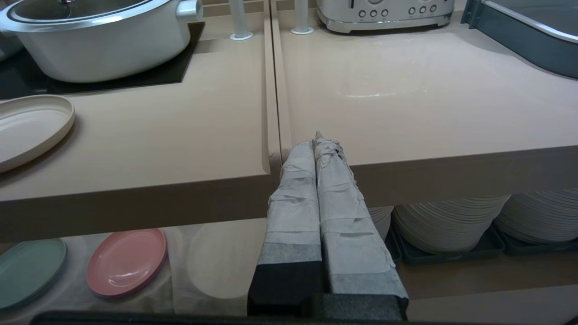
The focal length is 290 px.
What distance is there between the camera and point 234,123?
42.2 centimetres

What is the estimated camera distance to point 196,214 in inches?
14.76

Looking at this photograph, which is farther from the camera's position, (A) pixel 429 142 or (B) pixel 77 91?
(B) pixel 77 91

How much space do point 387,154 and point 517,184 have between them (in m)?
0.190

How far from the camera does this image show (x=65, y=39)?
1.553ft

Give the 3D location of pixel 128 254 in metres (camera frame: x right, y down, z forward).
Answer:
(-0.403, 0.230, 0.718)

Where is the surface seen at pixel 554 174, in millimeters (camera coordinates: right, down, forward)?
(344, 15, 370)

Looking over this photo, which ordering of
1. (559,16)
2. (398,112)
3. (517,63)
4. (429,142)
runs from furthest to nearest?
(559,16)
(517,63)
(398,112)
(429,142)

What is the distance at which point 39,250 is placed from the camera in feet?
2.436

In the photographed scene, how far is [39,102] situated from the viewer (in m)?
0.482

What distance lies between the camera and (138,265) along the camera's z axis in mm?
694

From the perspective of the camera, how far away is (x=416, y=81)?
47.4cm

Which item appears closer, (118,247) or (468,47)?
(468,47)

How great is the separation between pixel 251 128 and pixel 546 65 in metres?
0.494

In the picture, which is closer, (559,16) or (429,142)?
(429,142)

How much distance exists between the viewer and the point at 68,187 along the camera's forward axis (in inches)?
13.72

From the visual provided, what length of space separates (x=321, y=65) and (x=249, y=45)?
0.190 m

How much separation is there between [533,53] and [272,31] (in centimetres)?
48.6

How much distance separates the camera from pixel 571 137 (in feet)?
1.152

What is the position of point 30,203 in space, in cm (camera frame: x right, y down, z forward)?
(-30.7, 4.9, 34.1)

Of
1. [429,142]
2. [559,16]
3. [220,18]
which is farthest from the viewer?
[220,18]

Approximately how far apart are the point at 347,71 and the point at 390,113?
144 millimetres

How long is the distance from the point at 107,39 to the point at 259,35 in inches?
12.30
